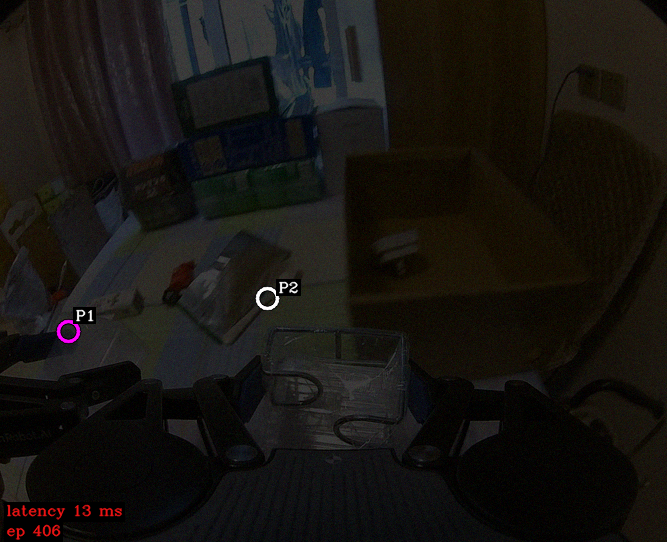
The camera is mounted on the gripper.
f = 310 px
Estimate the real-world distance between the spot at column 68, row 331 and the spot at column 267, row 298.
291 mm.
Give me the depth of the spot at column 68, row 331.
158 mm.
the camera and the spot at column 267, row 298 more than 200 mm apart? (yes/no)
Yes.
